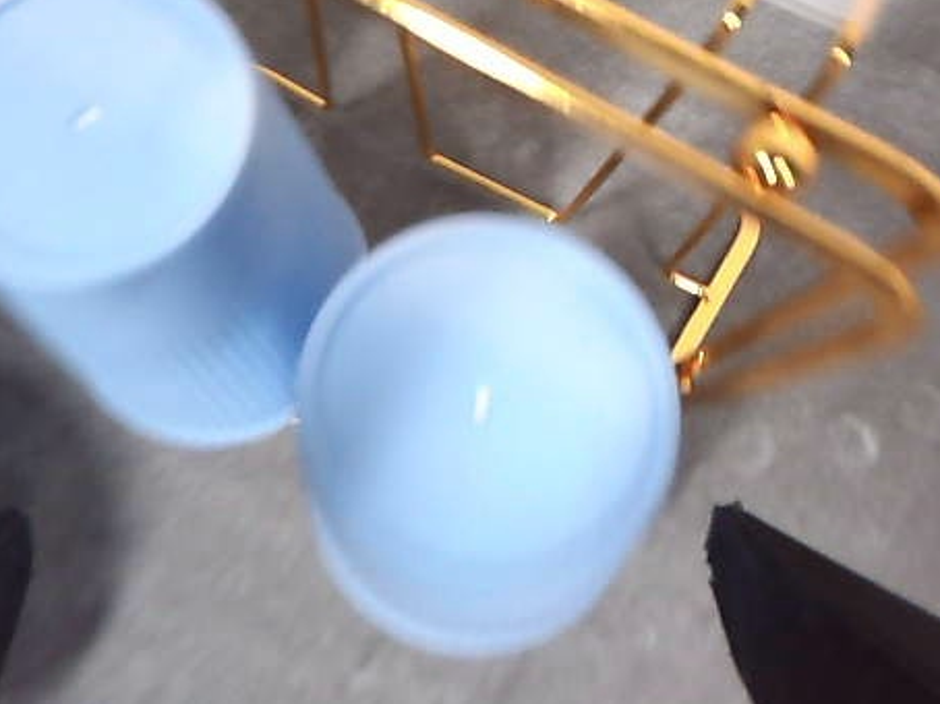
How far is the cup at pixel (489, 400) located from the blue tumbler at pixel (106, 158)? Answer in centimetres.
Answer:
~7.1 centimetres.
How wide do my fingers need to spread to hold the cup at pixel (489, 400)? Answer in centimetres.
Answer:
~5.5 centimetres.
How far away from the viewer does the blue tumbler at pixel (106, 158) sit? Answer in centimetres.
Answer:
~14.9 centimetres.
